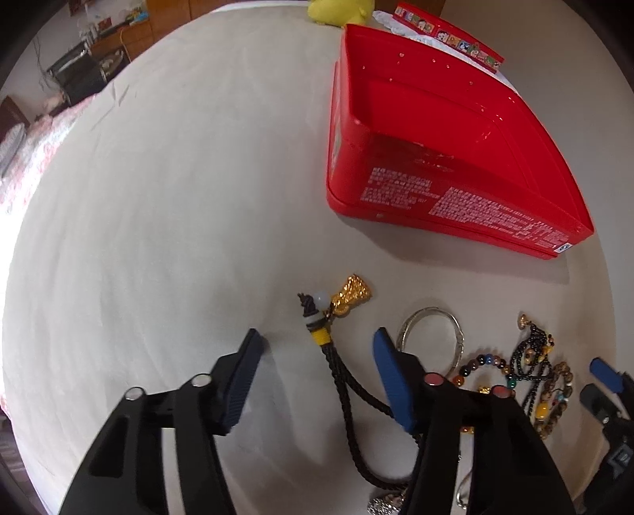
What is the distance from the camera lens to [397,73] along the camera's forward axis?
214 mm

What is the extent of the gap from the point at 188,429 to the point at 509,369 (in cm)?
19.9

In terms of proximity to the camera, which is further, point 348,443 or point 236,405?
point 348,443

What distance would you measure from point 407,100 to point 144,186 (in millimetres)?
278

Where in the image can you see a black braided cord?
(346, 401)

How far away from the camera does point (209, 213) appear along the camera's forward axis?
0.460 feet

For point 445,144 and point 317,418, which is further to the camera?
point 445,144

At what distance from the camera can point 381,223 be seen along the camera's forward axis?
0.498 feet

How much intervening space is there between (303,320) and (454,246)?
0.118m

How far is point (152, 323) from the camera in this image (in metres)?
0.115

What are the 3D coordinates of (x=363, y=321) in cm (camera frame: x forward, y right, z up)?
(13.1, 2.5, -2.9)

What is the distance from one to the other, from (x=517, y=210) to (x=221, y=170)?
201 mm

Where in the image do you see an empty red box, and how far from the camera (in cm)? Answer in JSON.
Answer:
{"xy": [431, 134], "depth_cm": 19.5}

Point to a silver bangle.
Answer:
[431,337]

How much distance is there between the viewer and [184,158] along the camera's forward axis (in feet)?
0.499

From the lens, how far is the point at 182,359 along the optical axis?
0.112 metres

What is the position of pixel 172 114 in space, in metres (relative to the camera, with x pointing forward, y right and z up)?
(0.168, -0.140, 0.150)

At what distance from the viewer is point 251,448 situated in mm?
101

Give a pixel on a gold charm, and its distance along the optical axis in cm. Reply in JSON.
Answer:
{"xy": [352, 295], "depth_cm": 13.2}

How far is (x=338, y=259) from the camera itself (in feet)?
0.460

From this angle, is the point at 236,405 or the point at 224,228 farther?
the point at 224,228
